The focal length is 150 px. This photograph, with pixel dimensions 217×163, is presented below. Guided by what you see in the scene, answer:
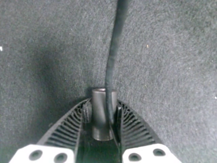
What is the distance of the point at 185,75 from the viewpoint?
127mm

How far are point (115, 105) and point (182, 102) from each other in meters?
0.057

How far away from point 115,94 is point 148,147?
0.047 meters

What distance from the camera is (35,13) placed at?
14.5 centimetres

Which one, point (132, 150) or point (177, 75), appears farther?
point (177, 75)

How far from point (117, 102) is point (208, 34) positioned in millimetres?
92

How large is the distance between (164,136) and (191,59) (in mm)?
68

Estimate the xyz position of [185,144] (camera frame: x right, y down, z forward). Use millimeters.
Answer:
(60, 51, 126)

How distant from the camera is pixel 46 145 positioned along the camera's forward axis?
0.076 meters

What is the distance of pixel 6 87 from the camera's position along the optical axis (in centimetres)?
14.8

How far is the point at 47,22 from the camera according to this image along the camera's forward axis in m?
0.142

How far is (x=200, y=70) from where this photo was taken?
125mm

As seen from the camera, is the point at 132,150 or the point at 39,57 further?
the point at 39,57

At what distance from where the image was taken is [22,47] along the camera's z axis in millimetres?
147

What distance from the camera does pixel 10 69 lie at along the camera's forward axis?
0.486 feet

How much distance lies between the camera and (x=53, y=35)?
14.1 centimetres

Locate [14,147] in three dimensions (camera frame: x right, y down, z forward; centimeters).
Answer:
(-9.3, 6.3, 14.6)

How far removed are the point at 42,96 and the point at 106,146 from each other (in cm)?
7.4

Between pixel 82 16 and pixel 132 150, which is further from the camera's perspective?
pixel 82 16

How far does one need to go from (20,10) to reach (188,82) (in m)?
0.168

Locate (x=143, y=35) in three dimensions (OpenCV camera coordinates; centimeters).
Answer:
(2.6, -4.0, 13.2)
